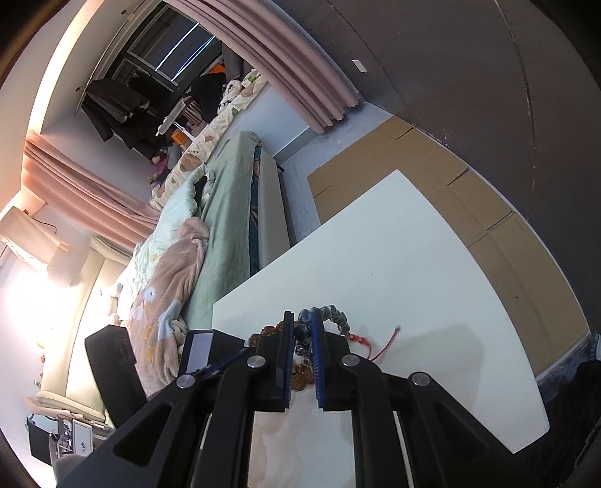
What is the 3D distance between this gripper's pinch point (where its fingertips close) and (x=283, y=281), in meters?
0.233

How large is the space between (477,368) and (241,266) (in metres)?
0.613

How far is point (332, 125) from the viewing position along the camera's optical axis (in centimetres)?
154.4

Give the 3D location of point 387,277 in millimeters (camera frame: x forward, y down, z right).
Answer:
(240, 23, 95)

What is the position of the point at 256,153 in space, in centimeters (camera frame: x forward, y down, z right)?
(136.7, -67.0, -28.0)

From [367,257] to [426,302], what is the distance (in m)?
0.097

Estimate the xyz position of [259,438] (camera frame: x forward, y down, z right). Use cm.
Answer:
(23.7, 24.6, -5.5)

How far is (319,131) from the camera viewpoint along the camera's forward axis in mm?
1454

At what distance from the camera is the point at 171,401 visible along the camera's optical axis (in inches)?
2.13

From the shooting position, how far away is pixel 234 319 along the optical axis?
399 mm

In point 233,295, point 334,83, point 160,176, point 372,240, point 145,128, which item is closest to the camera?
point 372,240

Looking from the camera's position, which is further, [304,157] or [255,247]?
[304,157]

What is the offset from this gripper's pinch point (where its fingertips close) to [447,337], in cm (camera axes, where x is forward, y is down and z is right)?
(3.6, 3.5, 12.9)

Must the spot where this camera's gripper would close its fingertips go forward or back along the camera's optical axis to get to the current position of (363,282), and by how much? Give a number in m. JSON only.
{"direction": "forward", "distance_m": 0.131}

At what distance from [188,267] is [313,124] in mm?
1300

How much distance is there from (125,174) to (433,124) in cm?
263.9

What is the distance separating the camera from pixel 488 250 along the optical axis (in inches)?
20.41

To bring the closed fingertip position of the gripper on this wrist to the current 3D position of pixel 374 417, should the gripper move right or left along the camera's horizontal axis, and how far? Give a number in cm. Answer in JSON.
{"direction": "right", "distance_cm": 1.9}

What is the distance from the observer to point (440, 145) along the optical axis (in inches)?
31.08

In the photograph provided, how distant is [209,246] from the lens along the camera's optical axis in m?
0.688

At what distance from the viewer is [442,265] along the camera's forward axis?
0.198 meters

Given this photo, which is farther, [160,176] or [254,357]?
[160,176]

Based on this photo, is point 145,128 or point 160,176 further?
point 160,176

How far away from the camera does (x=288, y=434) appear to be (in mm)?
218

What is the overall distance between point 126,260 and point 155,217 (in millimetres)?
785

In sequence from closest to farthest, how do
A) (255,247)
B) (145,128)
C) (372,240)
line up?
(372,240), (255,247), (145,128)

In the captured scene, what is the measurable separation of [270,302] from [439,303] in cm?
24.9
